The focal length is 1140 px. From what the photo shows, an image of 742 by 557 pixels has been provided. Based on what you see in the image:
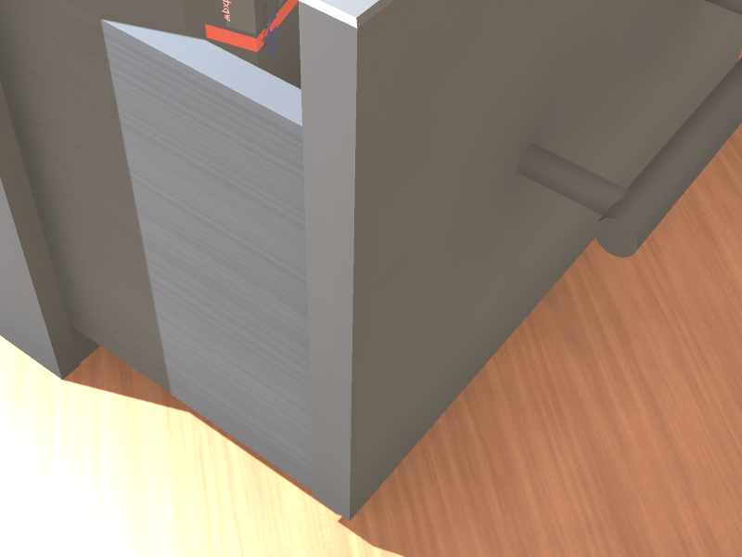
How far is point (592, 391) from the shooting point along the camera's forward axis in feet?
1.10

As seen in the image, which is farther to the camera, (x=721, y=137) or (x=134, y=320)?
(x=134, y=320)

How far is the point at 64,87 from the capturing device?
0.25m

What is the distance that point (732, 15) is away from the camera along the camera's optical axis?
1.227 feet

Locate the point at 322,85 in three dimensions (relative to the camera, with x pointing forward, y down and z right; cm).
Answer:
(19.3, -3.3, -0.8)

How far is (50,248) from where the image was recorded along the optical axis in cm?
31.3

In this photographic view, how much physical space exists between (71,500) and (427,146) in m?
0.15

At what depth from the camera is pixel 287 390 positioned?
0.906 feet

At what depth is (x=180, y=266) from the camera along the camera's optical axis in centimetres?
27.2

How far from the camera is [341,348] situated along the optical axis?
24.3 cm

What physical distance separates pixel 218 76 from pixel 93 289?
0.377ft

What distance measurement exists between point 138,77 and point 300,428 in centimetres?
9.9

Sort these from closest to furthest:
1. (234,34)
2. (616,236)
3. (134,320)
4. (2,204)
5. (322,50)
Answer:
(322,50) < (616,236) < (2,204) < (134,320) < (234,34)

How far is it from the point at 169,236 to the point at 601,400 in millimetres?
142

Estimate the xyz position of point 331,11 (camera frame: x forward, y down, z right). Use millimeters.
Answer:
(181, -43, -6)

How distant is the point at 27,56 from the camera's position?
25.5 centimetres

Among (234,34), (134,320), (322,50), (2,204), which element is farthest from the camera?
(234,34)

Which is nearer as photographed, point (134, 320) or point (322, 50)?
point (322, 50)

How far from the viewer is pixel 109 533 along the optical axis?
0.991 ft

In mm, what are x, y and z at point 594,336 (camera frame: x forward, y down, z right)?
(350, 18, 69)

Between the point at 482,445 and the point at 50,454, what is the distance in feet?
0.40

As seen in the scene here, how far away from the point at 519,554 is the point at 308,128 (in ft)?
0.49
